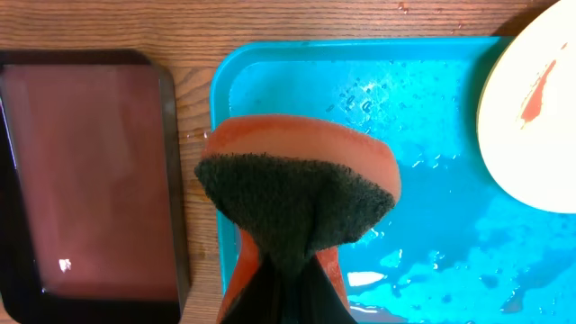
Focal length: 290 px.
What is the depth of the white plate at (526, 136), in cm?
24.8
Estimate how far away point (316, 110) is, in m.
0.274
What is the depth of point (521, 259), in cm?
29.3
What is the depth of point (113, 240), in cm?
31.6
